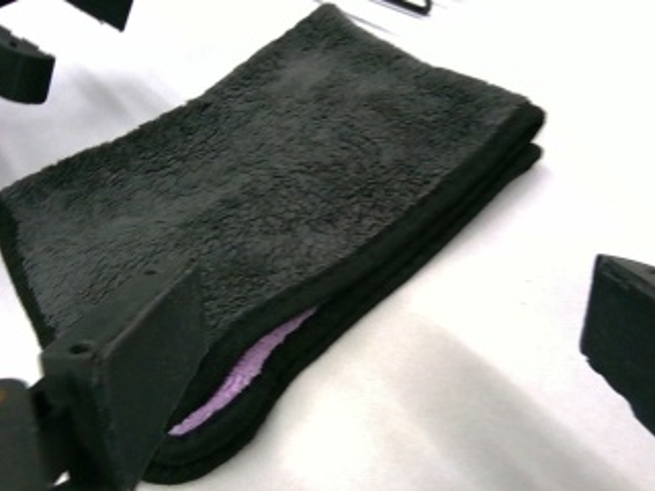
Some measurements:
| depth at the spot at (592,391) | 13.1 centimeters |
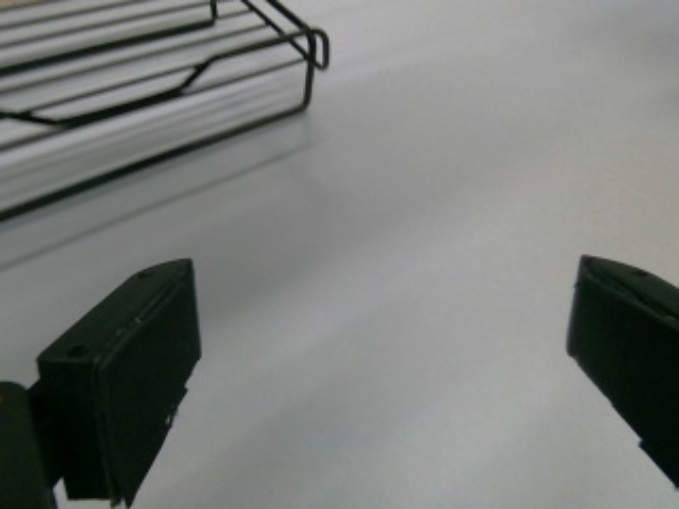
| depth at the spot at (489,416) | 15.8 centimeters |
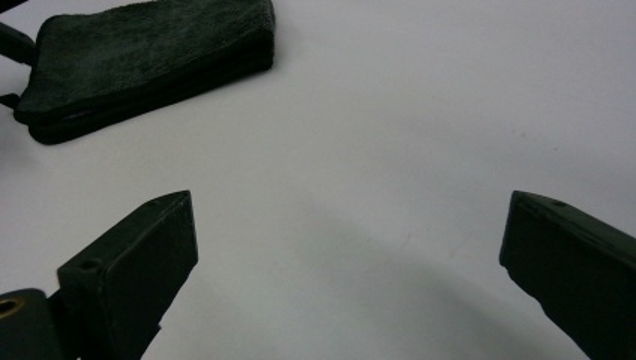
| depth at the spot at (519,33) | 20.8 centimeters |
